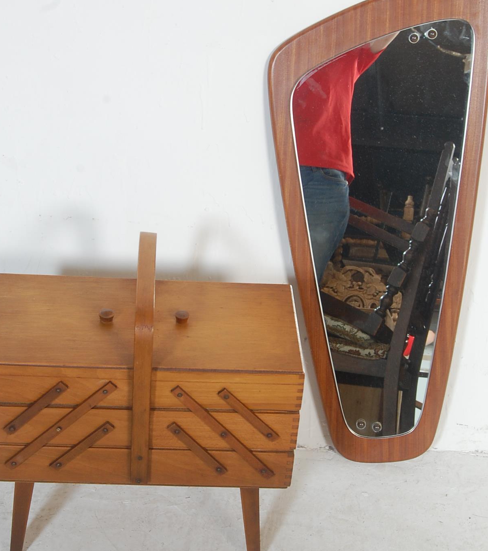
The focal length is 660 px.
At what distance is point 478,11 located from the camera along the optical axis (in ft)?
4.55

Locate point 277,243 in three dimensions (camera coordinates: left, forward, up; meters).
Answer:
(-0.08, 1.61, 0.08)

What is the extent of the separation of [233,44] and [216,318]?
588 millimetres

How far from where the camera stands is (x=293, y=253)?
1574 millimetres

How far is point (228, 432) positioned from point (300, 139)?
0.65 m

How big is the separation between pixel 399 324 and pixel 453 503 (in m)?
0.50

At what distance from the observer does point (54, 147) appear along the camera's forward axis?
58.8 inches

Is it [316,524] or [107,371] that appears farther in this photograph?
[316,524]

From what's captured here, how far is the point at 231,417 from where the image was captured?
130 centimetres

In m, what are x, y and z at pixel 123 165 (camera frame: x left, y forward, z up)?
(0.27, 1.51, 0.25)

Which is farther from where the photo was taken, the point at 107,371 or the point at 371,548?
the point at 371,548

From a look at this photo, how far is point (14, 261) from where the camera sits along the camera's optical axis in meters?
1.61

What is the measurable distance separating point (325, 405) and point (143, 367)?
0.65 metres

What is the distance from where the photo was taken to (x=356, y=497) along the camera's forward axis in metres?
1.70

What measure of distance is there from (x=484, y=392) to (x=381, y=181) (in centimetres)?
71

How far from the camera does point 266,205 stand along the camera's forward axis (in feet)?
5.15

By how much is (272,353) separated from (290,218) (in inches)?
14.6

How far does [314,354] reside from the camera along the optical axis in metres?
1.66

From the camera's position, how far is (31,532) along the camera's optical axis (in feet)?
4.97

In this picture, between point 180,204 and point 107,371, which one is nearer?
point 107,371

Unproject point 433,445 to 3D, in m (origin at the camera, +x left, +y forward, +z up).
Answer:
(-0.53, 1.89, -0.48)
